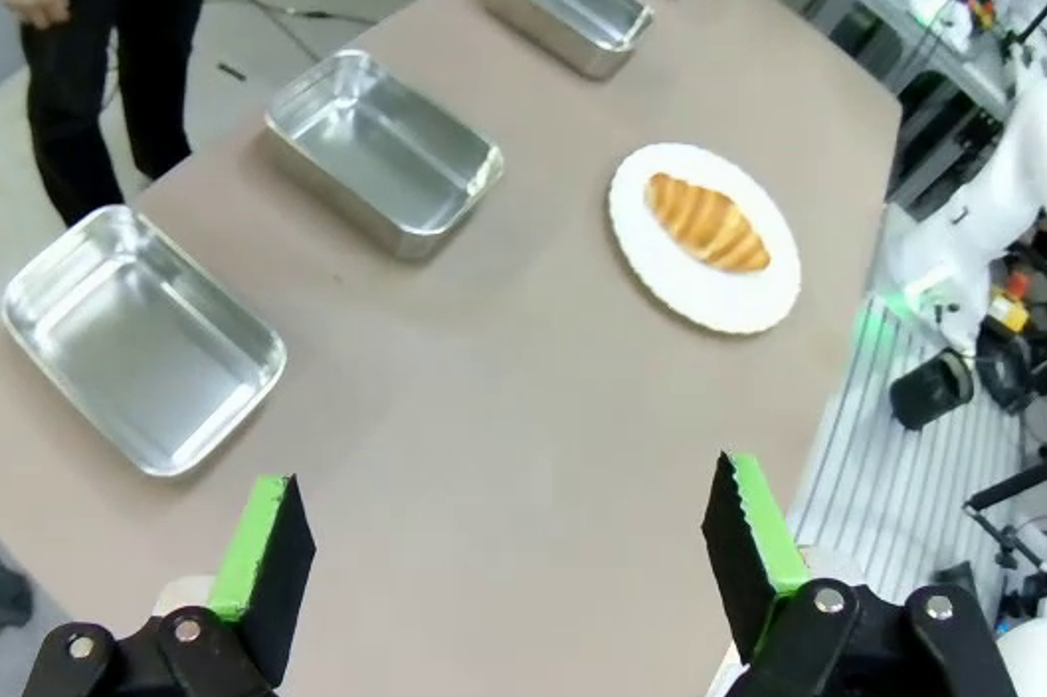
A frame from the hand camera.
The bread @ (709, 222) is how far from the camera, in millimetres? Approx. 680 mm.
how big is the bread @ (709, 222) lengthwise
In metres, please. Approx. 0.140 m.
